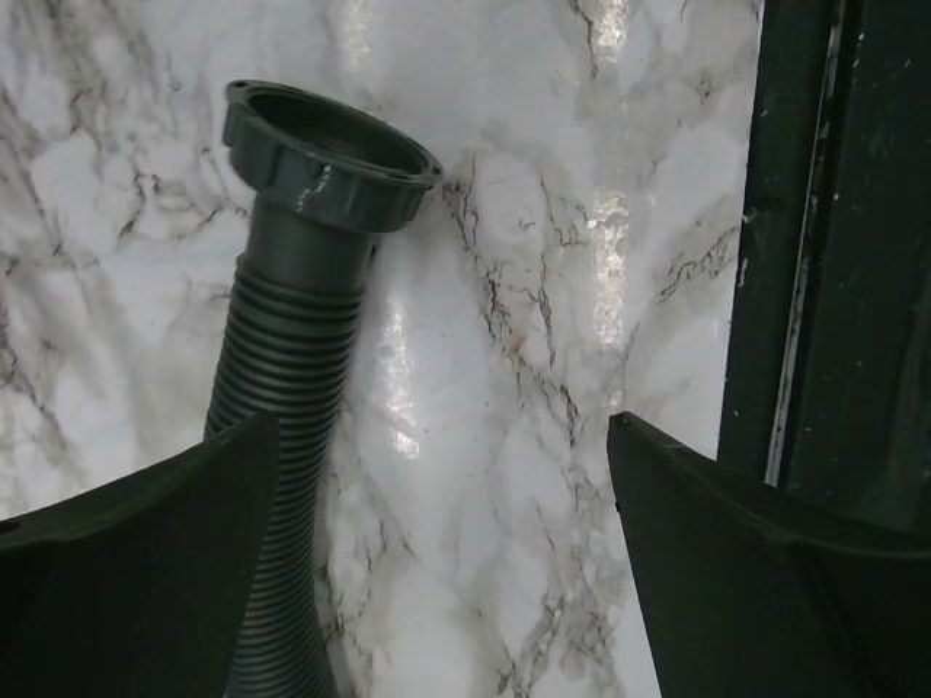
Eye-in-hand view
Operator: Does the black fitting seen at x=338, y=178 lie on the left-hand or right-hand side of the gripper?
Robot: Left, no doubt.
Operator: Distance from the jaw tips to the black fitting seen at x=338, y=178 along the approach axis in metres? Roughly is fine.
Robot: 0.06 m or so.
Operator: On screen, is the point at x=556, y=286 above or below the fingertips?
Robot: In the image, the point at x=556, y=286 is above the fingertips.
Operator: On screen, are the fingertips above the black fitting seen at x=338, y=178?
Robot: No.
